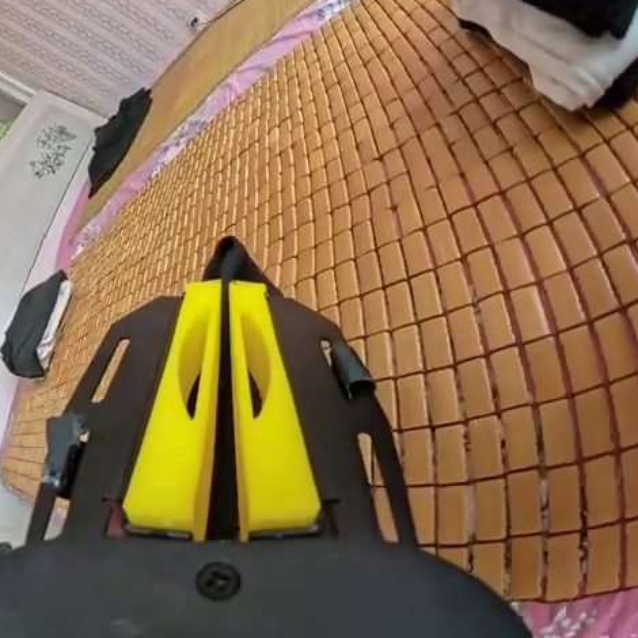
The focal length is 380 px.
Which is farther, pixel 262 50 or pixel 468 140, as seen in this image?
pixel 262 50

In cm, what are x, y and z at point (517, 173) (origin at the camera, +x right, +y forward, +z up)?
(17.1, 28.9, 11.4)

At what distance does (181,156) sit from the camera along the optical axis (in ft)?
2.787

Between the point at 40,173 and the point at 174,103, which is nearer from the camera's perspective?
the point at 174,103

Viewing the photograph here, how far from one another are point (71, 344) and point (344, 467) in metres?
1.033

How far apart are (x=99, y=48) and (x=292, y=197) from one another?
75.33 inches

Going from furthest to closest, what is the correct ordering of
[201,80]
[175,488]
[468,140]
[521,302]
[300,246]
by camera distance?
[201,80]
[300,246]
[468,140]
[521,302]
[175,488]

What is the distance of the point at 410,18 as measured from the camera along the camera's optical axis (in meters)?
0.448

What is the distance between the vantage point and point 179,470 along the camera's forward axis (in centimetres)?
6.4

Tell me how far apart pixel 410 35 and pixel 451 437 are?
49.1 cm

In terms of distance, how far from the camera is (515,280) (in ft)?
0.880

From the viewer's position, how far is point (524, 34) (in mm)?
260

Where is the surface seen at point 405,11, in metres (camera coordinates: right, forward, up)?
(0.158, 0.459, 0.446)

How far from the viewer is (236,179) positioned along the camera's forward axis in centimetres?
60.2

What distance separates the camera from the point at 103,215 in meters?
1.201

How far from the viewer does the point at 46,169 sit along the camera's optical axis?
4.862ft

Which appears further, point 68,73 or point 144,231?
point 68,73

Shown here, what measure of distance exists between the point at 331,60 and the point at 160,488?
67.1cm

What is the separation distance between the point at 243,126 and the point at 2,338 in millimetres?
1323

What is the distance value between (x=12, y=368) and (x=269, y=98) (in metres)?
1.081

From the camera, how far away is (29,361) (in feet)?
2.887

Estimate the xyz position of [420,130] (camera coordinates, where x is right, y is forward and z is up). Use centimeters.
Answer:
(11.6, 37.5, 19.4)

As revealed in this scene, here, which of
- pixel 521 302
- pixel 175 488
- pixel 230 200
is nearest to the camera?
pixel 175 488
